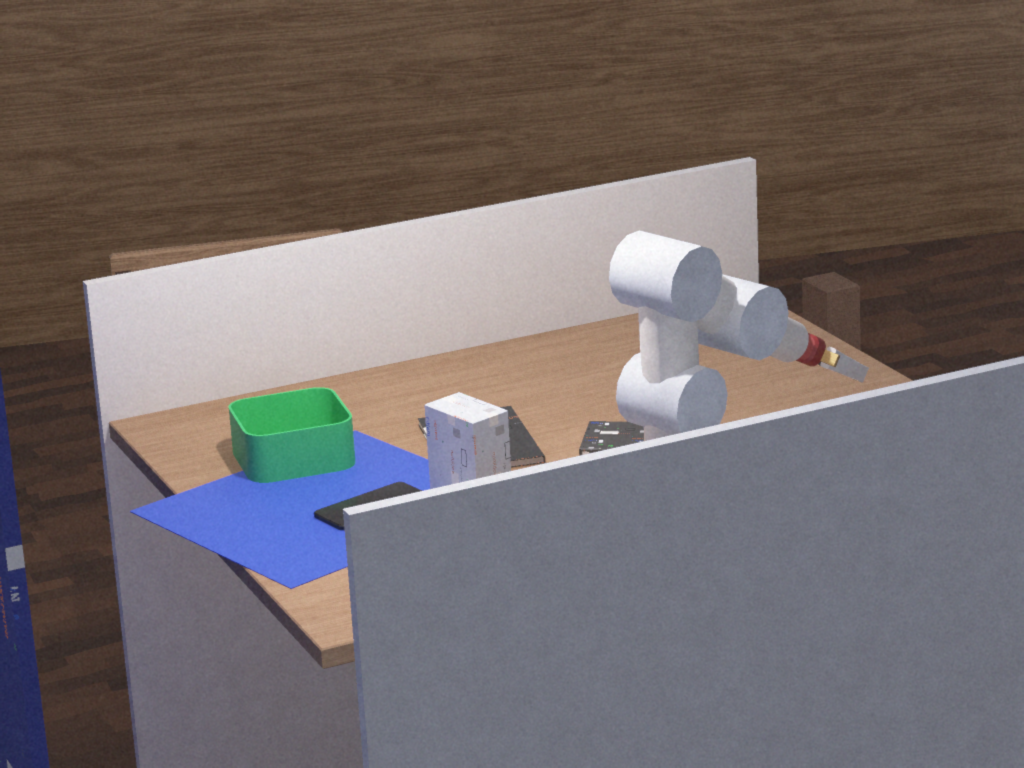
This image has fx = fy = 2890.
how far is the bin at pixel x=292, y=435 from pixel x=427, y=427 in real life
0.27 metres
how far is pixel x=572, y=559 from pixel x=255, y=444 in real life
0.73 metres
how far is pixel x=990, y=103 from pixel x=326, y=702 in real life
3.55 metres
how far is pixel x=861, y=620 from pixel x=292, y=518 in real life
0.79 metres
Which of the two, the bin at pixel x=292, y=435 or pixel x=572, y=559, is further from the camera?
The bin at pixel x=292, y=435
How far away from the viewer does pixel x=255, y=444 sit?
4.03 metres
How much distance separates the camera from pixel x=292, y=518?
3.93 metres
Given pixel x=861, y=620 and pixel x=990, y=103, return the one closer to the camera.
Pixel x=861, y=620
